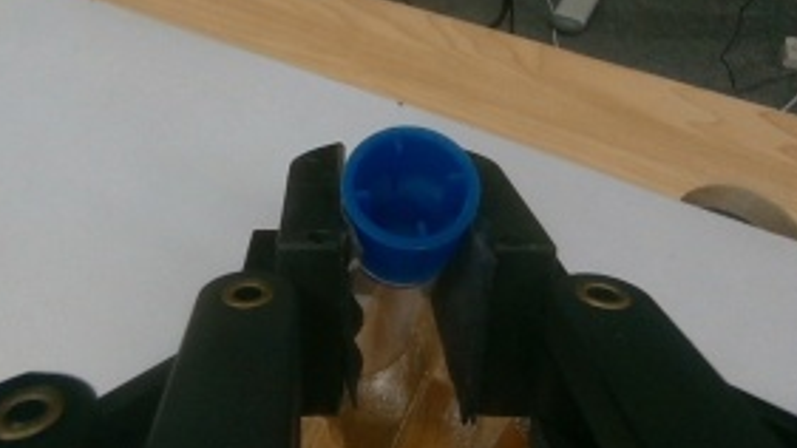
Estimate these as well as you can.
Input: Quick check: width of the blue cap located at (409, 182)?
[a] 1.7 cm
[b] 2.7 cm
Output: a
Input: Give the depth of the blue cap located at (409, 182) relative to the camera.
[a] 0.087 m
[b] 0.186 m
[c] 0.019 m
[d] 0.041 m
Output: a
